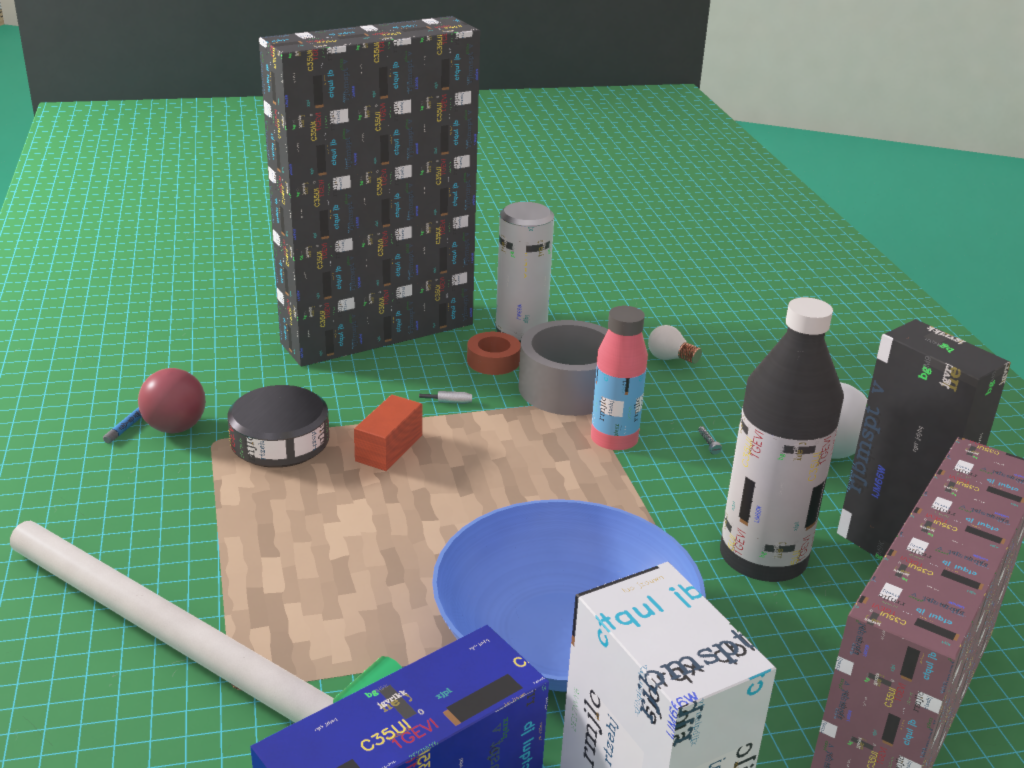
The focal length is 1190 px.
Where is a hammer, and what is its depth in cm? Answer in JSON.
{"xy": [184, 627], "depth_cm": 80.6}
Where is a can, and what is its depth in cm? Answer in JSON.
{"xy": [523, 267], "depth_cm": 116.3}
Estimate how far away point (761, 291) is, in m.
1.332
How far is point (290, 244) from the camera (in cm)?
109.1
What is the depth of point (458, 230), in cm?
117.3
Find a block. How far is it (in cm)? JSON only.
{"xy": [388, 432], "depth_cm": 99.8}
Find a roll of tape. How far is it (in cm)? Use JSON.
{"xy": [558, 379], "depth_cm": 107.8}
